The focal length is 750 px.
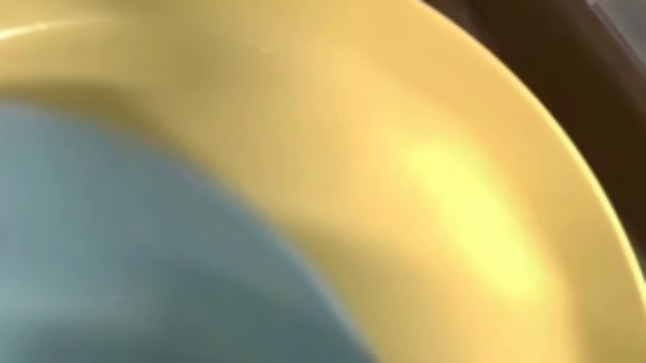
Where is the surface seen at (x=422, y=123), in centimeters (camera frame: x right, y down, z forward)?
(1.9, -1.1, 14.2)

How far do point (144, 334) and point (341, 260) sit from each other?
3.8 cm

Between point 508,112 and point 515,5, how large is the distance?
0.039 m

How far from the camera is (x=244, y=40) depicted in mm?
151

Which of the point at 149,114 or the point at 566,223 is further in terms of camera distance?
the point at 149,114

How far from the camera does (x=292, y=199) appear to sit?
0.470 ft

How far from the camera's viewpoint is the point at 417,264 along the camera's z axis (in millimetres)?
136

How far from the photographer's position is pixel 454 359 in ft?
0.423

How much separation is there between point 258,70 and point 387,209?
37 millimetres

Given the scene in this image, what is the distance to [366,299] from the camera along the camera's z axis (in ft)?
0.446

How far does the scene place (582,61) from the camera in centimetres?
15.3

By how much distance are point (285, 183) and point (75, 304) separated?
44mm

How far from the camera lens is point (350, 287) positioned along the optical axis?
0.450 ft

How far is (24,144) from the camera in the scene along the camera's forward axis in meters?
0.144

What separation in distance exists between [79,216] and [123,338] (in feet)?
0.079

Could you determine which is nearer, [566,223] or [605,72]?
[566,223]

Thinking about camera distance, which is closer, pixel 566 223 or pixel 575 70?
pixel 566 223

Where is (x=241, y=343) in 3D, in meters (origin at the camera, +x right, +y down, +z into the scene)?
(-0.014, 0.029, 0.135)

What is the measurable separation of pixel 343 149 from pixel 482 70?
30 millimetres

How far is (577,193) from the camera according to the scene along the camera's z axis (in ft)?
0.411

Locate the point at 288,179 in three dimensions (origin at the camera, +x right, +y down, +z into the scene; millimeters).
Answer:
(-6, 0, 144)
